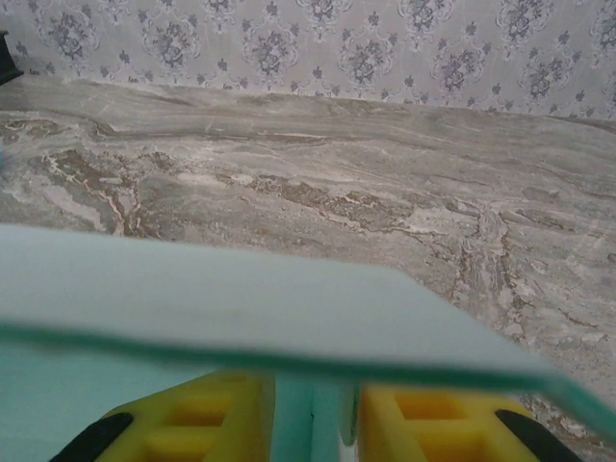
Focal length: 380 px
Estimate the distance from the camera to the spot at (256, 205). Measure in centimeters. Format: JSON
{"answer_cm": 26.2}

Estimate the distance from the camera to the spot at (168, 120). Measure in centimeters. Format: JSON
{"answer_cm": 35.4}

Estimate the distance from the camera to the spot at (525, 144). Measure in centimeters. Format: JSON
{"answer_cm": 38.4}

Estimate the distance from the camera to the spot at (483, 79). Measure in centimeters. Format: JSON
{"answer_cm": 47.0}

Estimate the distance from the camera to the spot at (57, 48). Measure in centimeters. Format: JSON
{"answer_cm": 43.2}

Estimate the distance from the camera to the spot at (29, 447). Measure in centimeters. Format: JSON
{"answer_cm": 13.7}

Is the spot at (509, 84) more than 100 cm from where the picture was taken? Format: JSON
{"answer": false}

